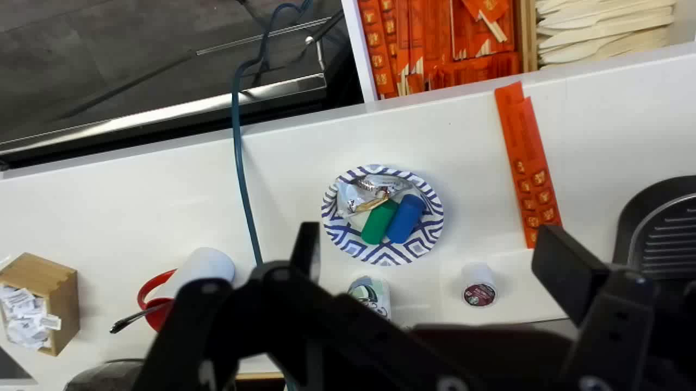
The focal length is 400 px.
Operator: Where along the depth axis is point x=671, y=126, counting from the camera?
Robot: 420 mm.
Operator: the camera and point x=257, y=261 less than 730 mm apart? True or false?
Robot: True.
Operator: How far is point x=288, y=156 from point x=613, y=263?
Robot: 444 mm.
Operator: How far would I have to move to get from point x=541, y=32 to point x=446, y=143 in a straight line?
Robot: 179 mm.
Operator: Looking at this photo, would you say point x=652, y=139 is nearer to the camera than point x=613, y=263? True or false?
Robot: True.
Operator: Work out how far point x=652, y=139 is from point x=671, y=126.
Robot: 20 mm.
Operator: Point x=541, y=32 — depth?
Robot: 478 mm.
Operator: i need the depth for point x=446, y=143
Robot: 464 mm.
